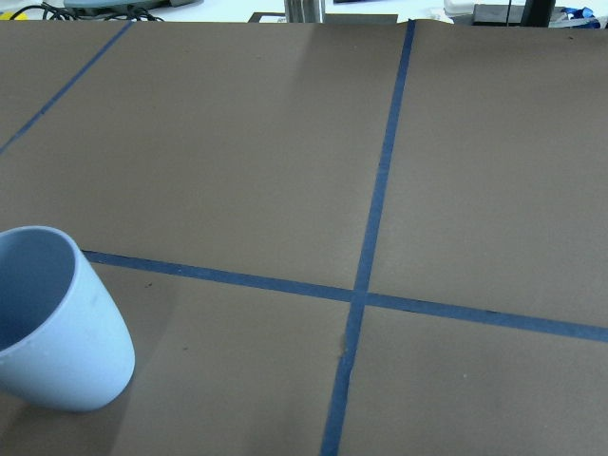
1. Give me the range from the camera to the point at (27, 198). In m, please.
approximately 0.417 m
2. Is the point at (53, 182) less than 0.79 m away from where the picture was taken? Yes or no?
yes
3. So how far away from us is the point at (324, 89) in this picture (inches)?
approximately 19.1 in
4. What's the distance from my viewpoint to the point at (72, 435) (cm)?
approximately 27.1 cm
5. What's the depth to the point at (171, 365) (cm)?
approximately 29.4 cm
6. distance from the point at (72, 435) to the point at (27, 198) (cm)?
approximately 24.6 cm
